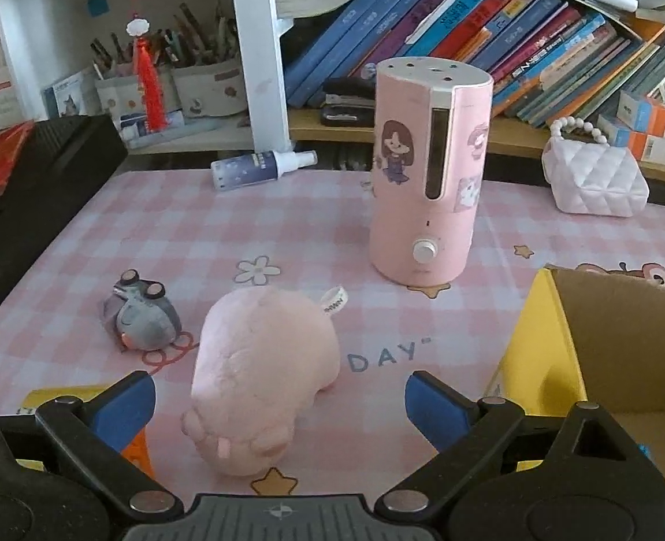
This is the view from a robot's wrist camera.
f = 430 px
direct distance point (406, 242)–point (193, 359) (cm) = 18.0
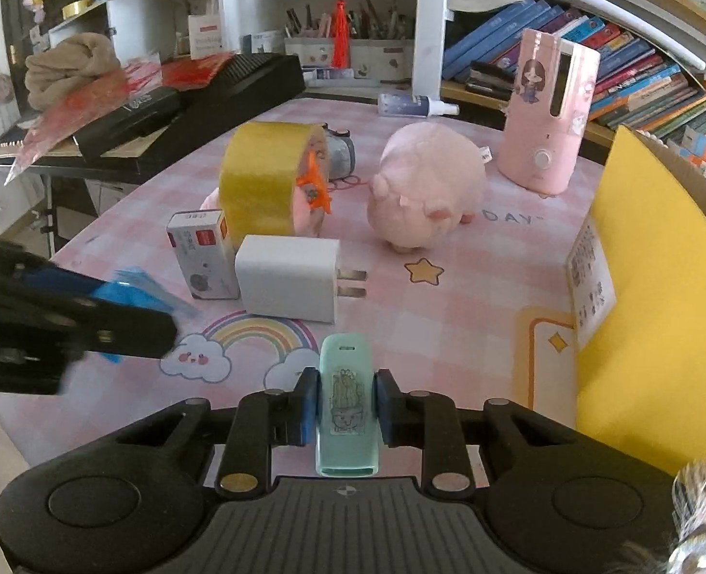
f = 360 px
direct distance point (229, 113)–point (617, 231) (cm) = 46.6
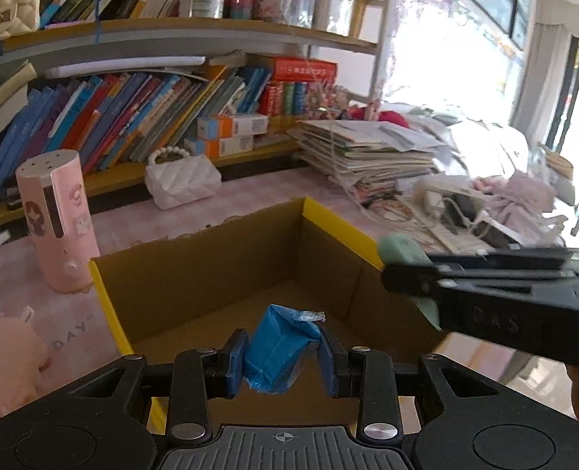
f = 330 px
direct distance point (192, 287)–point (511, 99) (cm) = 347.8
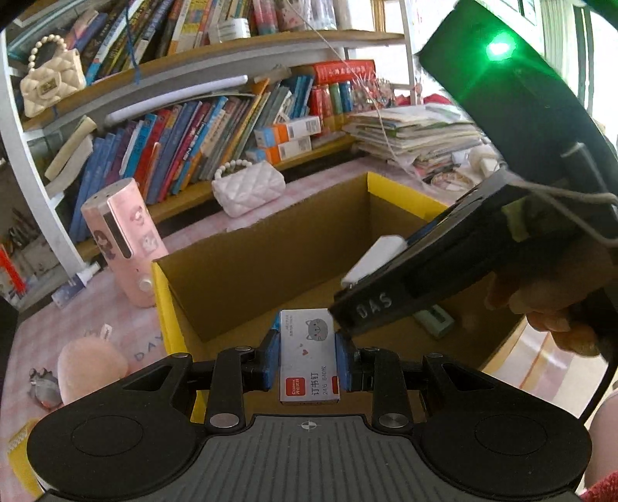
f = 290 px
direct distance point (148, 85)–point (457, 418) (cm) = 69.5
